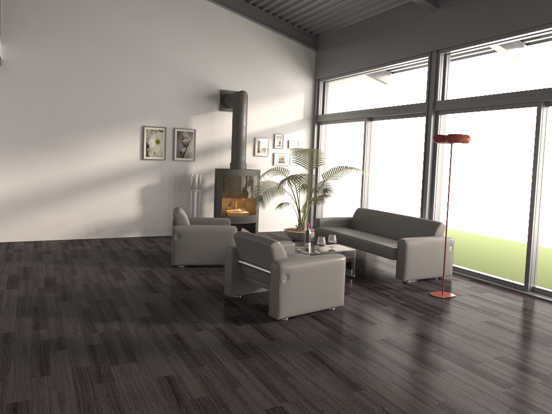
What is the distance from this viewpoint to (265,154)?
9287 millimetres

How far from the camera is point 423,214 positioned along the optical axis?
6.98m

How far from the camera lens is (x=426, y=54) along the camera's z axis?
6.98 meters

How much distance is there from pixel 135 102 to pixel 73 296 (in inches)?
166

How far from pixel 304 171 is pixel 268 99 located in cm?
163

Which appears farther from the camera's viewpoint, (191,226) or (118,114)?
(118,114)

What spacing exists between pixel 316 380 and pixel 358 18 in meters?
6.77

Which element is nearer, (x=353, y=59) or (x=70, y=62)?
(x=70, y=62)

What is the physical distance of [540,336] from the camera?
416cm

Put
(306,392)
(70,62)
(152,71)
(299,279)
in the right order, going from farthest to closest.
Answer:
(152,71) > (70,62) > (299,279) > (306,392)

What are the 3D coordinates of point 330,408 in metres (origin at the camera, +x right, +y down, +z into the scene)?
(0.32, 1.30, 2.82)

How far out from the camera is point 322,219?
752 cm

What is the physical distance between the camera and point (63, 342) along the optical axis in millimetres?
3644

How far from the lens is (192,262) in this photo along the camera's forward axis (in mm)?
6181

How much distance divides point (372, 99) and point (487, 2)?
443 centimetres

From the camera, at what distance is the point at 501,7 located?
19.1 ft

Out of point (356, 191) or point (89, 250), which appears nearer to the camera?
point (89, 250)

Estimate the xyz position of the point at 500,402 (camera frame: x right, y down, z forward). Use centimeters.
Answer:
(140, 133, 297)

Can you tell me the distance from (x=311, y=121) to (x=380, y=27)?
8.15 ft

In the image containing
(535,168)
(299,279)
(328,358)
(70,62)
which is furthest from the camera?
(70,62)

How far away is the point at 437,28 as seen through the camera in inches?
265

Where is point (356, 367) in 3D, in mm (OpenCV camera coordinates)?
(568, 1272, 3387)

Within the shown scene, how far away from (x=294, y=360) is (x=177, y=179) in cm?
561
